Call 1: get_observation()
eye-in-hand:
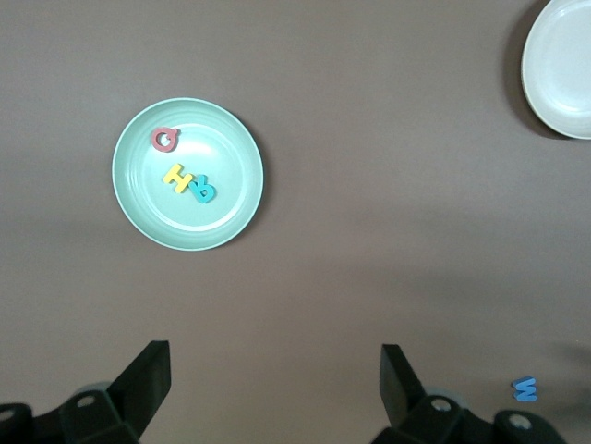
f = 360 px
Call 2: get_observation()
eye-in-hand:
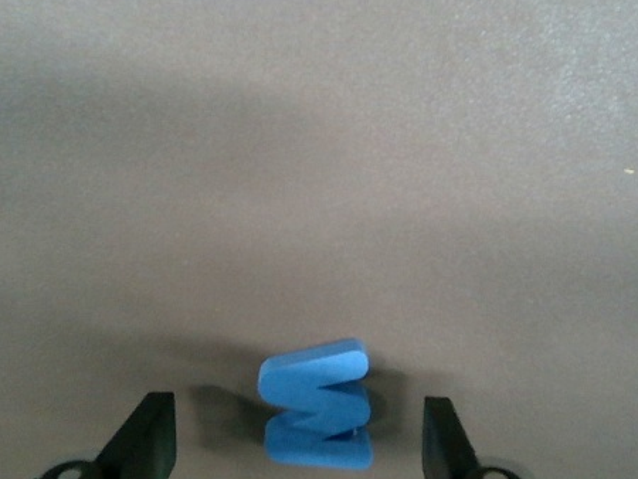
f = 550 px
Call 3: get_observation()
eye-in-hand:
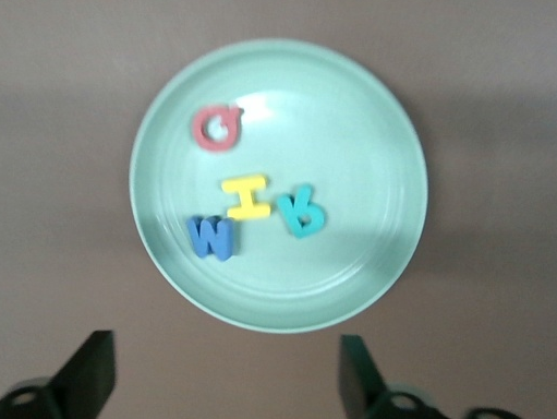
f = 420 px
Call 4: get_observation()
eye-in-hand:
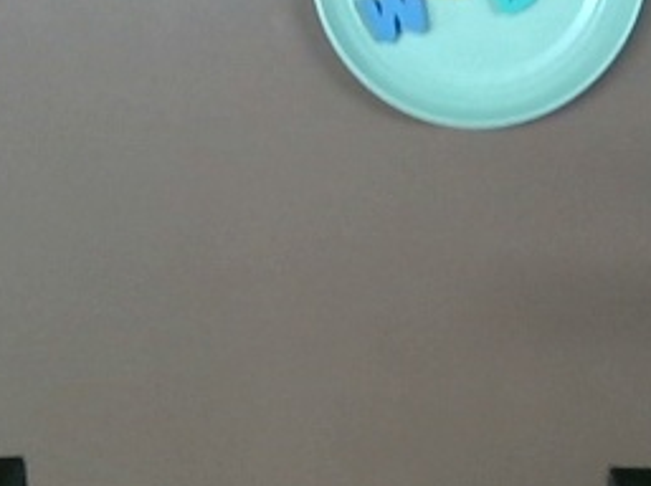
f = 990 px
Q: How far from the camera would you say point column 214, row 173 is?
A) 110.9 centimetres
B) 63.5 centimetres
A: B)
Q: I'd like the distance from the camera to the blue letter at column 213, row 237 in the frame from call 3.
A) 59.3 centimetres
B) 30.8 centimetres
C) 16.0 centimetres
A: B)
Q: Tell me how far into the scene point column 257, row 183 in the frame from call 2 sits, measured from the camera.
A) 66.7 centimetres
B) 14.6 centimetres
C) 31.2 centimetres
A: B)
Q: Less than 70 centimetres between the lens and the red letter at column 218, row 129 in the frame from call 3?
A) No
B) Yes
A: B)
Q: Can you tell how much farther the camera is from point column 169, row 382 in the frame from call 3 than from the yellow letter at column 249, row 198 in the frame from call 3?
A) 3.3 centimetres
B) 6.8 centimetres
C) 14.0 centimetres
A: B)
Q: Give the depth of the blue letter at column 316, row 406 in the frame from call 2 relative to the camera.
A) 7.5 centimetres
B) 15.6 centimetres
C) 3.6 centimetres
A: B)
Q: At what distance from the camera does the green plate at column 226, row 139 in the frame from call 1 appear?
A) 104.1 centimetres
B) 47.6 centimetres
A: B)
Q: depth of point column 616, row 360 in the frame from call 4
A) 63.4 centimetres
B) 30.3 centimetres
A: A)
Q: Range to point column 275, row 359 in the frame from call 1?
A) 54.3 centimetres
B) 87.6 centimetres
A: A)
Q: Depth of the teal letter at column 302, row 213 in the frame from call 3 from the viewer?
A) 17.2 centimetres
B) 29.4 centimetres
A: B)
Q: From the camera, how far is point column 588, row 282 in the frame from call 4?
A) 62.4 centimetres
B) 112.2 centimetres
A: A)
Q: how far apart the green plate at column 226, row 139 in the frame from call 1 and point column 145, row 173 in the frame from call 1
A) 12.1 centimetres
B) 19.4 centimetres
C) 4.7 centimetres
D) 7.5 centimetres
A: A)
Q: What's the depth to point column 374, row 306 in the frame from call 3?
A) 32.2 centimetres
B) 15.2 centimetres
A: A)
